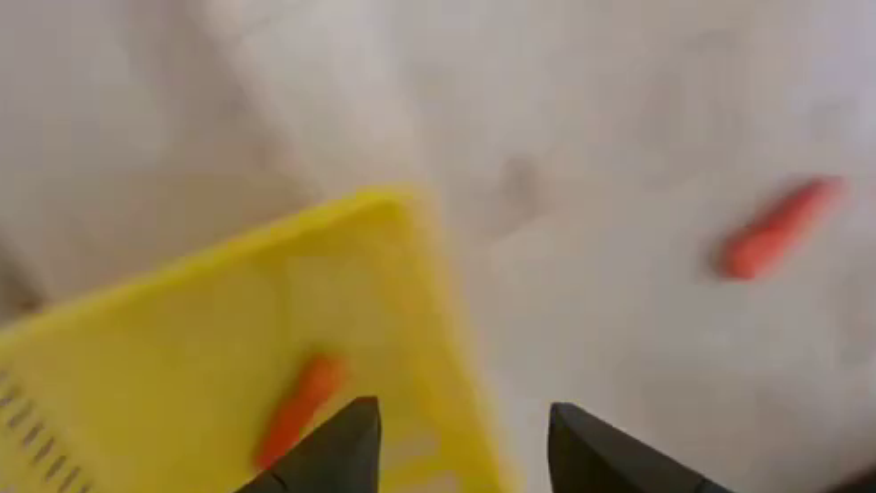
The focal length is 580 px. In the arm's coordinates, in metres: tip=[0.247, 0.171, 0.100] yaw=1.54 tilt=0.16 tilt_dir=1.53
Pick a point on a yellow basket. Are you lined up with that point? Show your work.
Yellow basket: at (380, 267)
Where the gripper would land: (420, 314)
Error right in the picture ≈ -0.007 m
Error up in the picture ≈ 0.001 m
Picture right, in the arm's axes = (cos(yaw), sin(yaw)) = (cos(1.54), sin(1.54)) = (0.031, 1.000)
Picture up, in the arm's axes = (-sin(yaw), cos(yaw)) = (-1.000, 0.031)
Move = error right * picture right + error up * picture up = -0.007 * (0.031, 1.000) + 0.001 * (-1.000, 0.031) = (-0.001, -0.007) m
Goal = tip + move = (0.247, 0.171) + (-0.001, -0.007) = (0.246, 0.164) m
Length of the move = sqrt((-0.001)^2 + (-0.007)^2) = 0.007 m
Lined up (within 0.02 m)? 0.007 < 0.02, so yes
